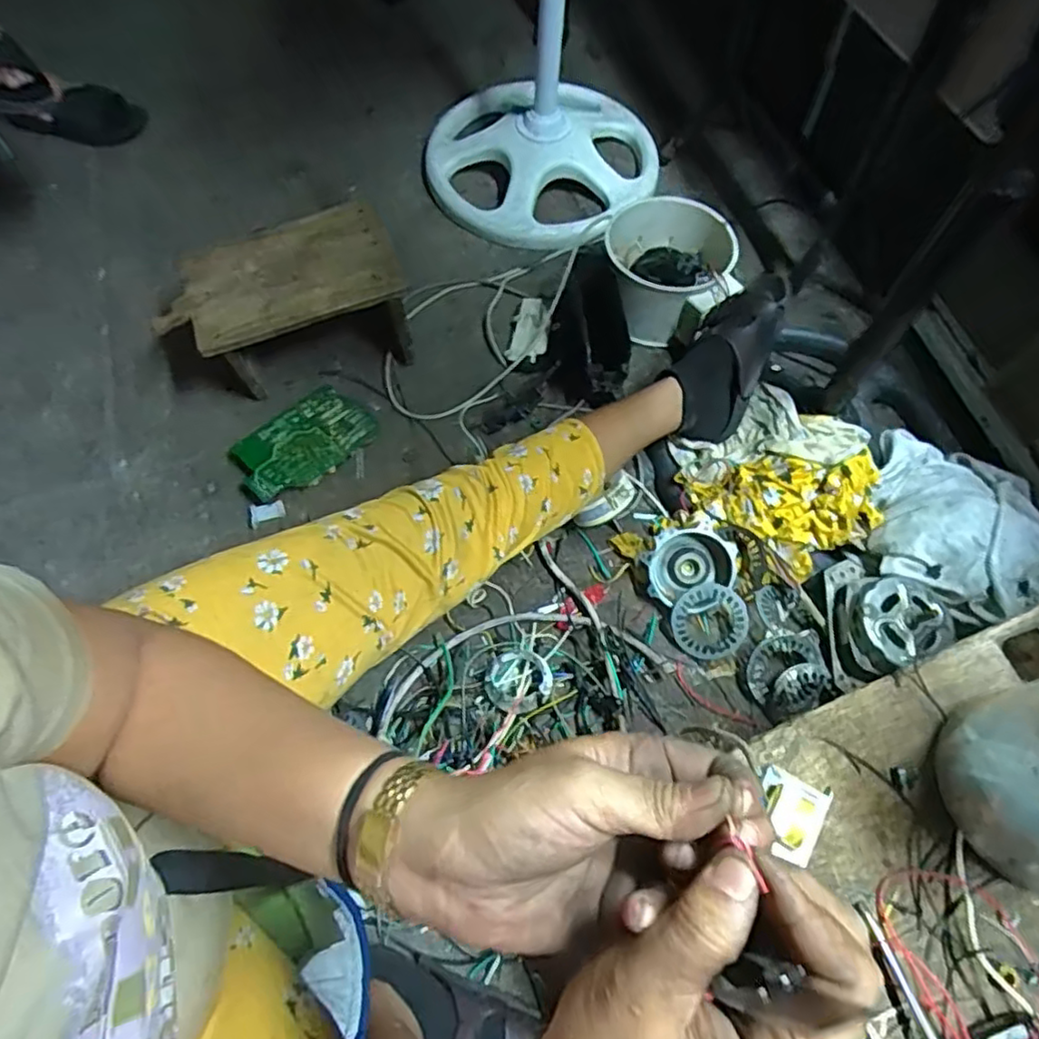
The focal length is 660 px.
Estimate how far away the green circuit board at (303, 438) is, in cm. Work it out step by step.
Endpoints: (246, 491), (368, 410)
Physical span: about 20.8 cm
Span in pixels = sqrt((368 - 246)^2 + (491 - 410)^2) = 146 px
Distance = focal length * physical span / span in pixels = 660 * 20.8 / 146 = 94.0 cm
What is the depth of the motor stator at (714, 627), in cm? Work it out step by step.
Endpoints: (708, 581), (708, 662)
Physical span: about 10.2 cm
Span in pixels = 662 - 581 = 81 px
Distance = focal length * physical span / span in pixels = 660 * 10.2 / 81 = 83.1 cm
